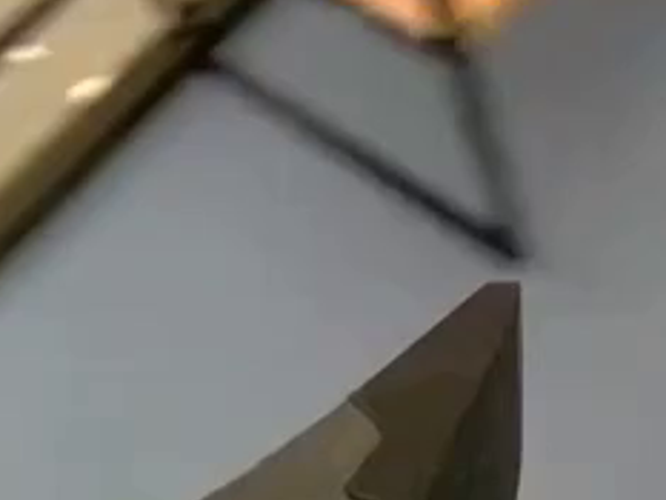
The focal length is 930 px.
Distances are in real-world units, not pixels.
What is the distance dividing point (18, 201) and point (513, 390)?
40.1cm

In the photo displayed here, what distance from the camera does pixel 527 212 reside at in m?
0.391

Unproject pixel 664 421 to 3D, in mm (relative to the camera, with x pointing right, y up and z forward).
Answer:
(123, -65, 335)

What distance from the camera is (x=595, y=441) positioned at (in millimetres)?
340

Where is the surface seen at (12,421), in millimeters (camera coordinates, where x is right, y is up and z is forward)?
(-124, -68, 420)

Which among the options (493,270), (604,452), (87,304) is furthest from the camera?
(87,304)

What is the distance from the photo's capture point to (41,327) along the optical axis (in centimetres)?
43.8

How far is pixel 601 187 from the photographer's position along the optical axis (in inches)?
15.16

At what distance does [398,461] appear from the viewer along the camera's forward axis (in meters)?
0.067

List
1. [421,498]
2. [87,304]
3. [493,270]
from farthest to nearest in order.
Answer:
1. [87,304]
2. [493,270]
3. [421,498]

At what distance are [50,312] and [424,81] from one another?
19.2 cm

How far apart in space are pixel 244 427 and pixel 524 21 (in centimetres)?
22.4

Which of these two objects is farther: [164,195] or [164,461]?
[164,195]

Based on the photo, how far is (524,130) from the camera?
1.347 ft

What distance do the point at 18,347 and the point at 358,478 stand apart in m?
0.395

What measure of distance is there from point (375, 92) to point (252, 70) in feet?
0.217

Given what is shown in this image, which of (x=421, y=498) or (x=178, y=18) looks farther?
(x=178, y=18)

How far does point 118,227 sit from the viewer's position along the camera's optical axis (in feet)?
1.477

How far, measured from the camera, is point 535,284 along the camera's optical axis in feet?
1.231

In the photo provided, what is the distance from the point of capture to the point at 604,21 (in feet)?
1.391

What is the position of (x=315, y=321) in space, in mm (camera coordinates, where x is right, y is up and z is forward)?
(-5, -29, 398)

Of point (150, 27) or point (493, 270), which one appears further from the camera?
point (150, 27)

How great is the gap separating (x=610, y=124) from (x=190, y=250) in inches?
7.62
